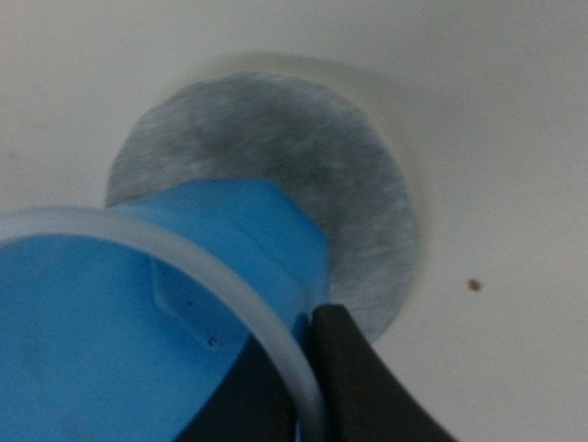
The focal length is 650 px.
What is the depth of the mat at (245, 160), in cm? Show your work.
Real size ≈ 8.1 cm
Endpoints: (150, 112), (417, 248)
Size in pixels = √((417 - 150)² + (248 - 112)²) = 300 px
Depth = focal length × real size / size in pixels = 650 × 8.1 / 300 = 17.6 cm
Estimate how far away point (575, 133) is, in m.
0.165
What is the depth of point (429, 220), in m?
0.173
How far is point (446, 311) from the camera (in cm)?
17.6
